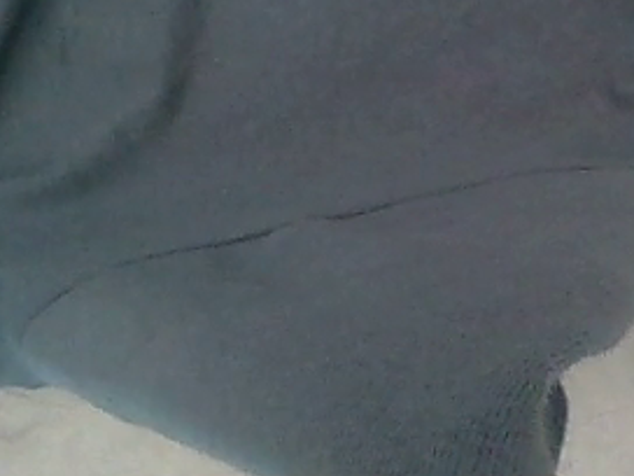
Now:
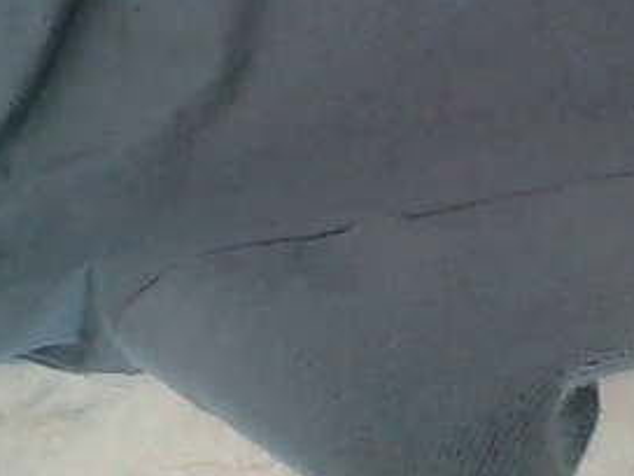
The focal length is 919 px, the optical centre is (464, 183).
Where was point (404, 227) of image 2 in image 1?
[339, 238]
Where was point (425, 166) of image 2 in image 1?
[359, 180]
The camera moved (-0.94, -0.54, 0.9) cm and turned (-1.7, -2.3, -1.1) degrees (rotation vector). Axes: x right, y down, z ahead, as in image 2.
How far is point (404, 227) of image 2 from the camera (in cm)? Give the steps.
Same point in image 1: (339, 238)
Lens distortion: small
Corrected for the turn = (339, 238) rotated by (1.7, 2.3, 1.1) degrees = (376, 208)
Disparity in x = 376 - 404 = -28 px
Pixels from centre = 376 - 464 = -88 px
Depth = (focal length * move right - pixels from centre * move ahead) / disparity = (919 * (-0.94) - (-88) * 0.9) / (-28) = (-863.86 - (-79.2)) / (-28) = -784.66 / (-28) = 28.0 cm
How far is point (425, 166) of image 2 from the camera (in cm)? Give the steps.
Same point in image 1: (359, 180)
Lens distortion: small
Corrected for the turn = (359, 180) rotated by (1.7, 2.3, 1.1) degrees = (397, 151)
Disparity in x = 397 - 425 = -28 px
Pixels from centre = 397 - 464 = -67 px
Depth = (focal length * move right - pixels from centre * move ahead) / disparity = (919 * (-0.94) - (-67) * 0.9) / (-28) = (-863.86 - (-60.3)) / (-28) = -803.56 / (-28) = 28.7 cm
